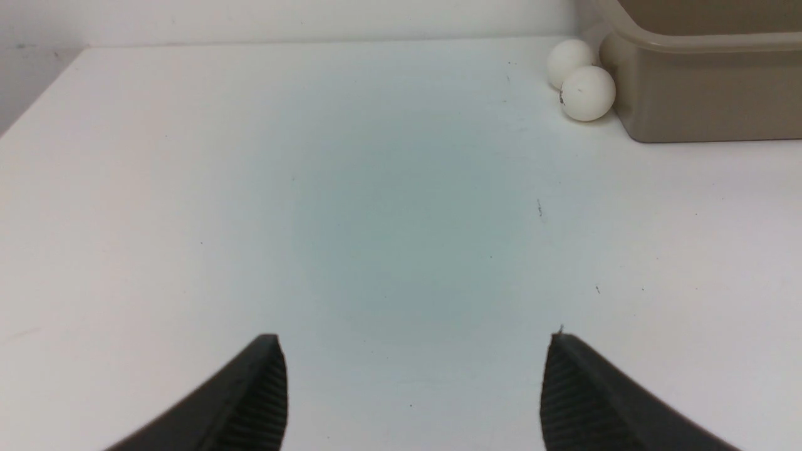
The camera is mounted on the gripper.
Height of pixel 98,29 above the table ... 15 millimetres.
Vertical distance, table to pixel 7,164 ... 0 millimetres.
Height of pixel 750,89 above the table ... 52 millimetres.
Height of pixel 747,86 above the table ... 55 millimetres.
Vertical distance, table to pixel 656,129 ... 17 millimetres.
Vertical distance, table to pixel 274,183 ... 0 millimetres.
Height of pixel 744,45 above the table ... 89 millimetres.
